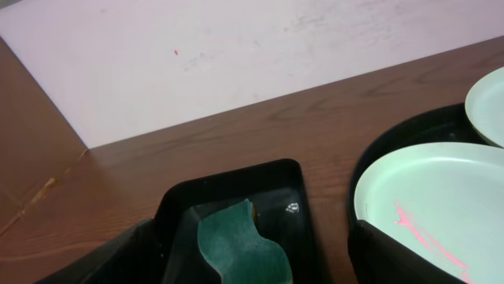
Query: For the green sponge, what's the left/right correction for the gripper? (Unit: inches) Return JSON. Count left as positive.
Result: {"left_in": 0.2}
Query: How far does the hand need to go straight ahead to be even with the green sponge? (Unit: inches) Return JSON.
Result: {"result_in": 3.8}
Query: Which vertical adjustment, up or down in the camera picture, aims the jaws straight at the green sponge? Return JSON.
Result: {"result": "down"}
